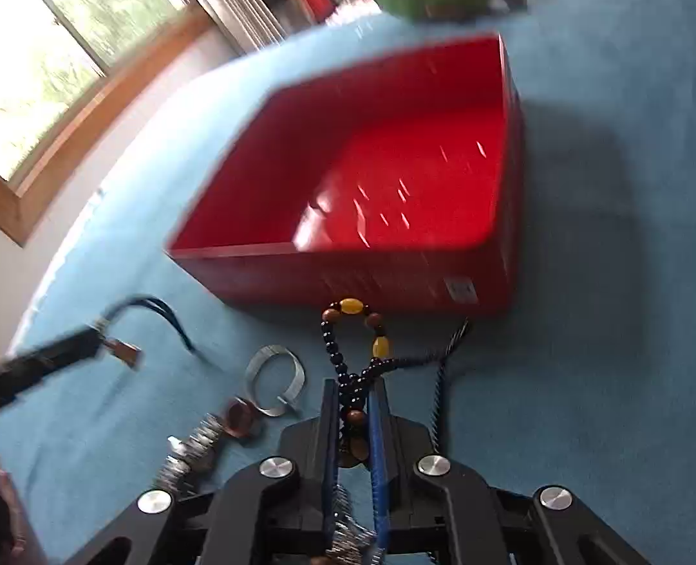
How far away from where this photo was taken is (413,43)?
0.459 m

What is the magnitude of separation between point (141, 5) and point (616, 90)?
2.122 metres

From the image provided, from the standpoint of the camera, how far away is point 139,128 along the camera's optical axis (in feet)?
4.770

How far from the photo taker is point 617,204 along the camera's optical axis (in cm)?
21.7

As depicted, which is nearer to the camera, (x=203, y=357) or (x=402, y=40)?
(x=203, y=357)

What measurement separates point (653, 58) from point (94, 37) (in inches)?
77.96

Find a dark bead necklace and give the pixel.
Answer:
[353, 340]

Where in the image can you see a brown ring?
(240,417)

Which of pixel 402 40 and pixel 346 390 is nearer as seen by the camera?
pixel 346 390

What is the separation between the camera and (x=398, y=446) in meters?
0.089

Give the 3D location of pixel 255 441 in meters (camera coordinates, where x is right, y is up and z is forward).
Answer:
(-0.063, -0.107, 0.247)

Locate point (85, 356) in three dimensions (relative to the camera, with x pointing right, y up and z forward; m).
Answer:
(-0.156, -0.043, 0.196)

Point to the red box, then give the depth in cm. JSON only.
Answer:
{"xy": [385, 186], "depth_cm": 32.4}

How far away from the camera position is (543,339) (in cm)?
20.0

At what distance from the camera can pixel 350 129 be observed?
396mm

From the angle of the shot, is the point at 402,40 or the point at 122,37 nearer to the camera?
the point at 402,40

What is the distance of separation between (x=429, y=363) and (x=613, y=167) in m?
0.195

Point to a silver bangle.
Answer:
(275, 372)

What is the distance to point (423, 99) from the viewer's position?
13.42 inches

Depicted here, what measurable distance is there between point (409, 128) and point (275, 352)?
0.240 m

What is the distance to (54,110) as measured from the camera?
1.197 metres
